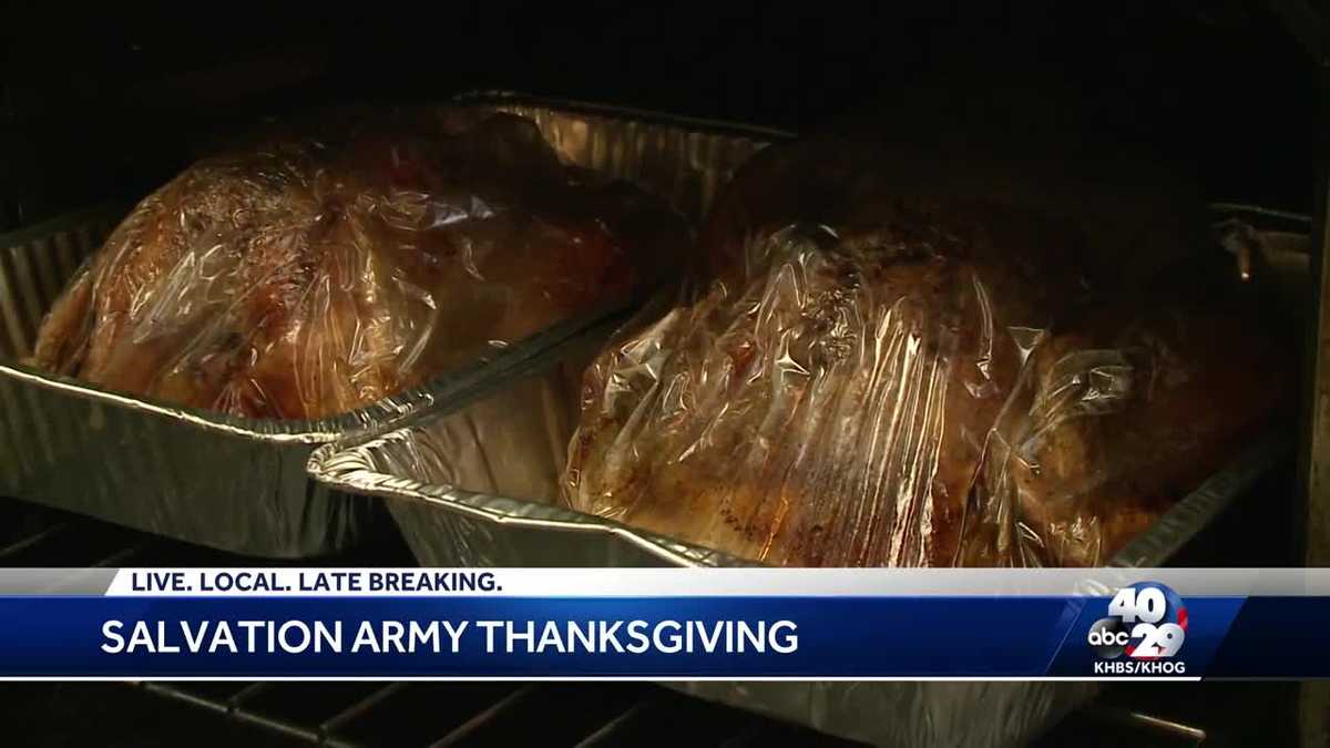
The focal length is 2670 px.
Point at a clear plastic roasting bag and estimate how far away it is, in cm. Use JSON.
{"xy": [910, 383], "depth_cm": 119.7}
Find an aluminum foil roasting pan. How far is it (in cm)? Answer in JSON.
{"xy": [603, 542], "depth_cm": 109.7}
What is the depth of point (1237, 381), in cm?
120.6
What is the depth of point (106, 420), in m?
1.257
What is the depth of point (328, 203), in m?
1.396
